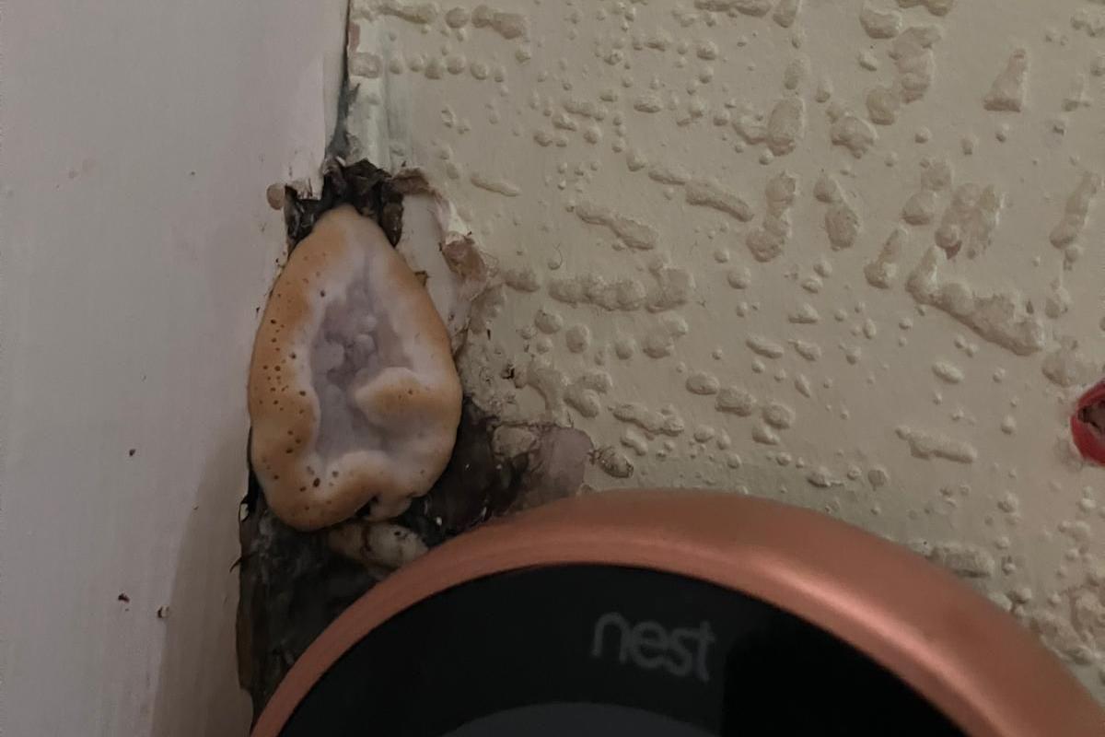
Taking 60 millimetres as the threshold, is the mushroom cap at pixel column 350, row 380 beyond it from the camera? yep
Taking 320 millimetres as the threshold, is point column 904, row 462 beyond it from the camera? nope
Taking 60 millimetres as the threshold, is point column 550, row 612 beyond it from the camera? yep
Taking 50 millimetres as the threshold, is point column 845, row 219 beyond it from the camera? yep
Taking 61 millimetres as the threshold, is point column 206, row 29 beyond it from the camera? yep
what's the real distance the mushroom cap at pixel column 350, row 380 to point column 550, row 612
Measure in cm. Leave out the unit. 3.6
